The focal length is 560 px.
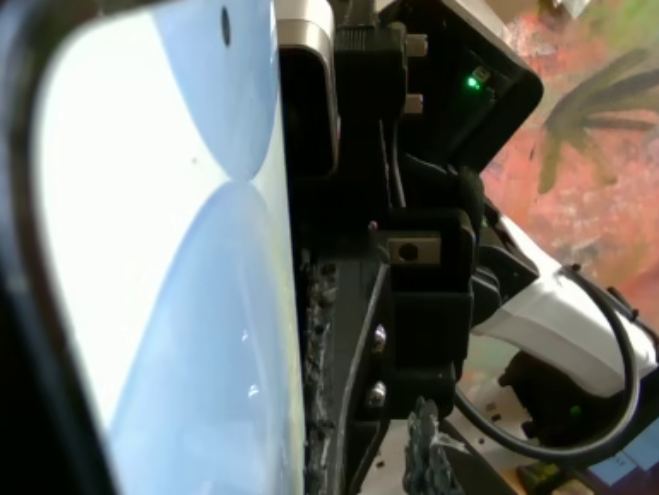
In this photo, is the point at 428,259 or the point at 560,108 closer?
the point at 428,259

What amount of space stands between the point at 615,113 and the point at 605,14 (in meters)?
0.190

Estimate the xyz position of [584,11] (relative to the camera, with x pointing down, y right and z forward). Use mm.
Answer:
(-367, 397, 851)

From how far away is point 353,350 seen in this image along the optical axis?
0.135m

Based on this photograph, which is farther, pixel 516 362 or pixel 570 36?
pixel 570 36

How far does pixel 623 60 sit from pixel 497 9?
0.265 m

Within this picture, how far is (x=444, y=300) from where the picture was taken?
0.181 meters

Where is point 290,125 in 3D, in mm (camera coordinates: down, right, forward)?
(-31, -10, 142)

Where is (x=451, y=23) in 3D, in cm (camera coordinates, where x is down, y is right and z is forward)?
(-7.9, 4.3, 19.4)

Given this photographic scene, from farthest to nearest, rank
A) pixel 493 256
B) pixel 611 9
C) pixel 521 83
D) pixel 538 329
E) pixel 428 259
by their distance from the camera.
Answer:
1. pixel 611 9
2. pixel 538 329
3. pixel 493 256
4. pixel 521 83
5. pixel 428 259

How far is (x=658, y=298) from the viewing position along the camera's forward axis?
1.317 meters

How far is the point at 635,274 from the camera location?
4.108 ft

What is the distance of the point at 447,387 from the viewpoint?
0.598 ft

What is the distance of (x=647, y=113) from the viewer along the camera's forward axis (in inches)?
39.00

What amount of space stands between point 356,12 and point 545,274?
21.9 cm

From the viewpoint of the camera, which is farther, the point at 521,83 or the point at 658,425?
the point at 658,425

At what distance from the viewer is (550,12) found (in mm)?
843

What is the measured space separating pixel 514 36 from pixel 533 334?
26.24 inches

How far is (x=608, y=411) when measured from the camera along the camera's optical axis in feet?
1.316

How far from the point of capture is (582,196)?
1.085 meters

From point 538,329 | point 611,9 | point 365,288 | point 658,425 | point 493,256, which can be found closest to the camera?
point 365,288

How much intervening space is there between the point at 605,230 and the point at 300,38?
117.8 cm

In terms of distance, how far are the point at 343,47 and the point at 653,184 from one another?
115.7cm
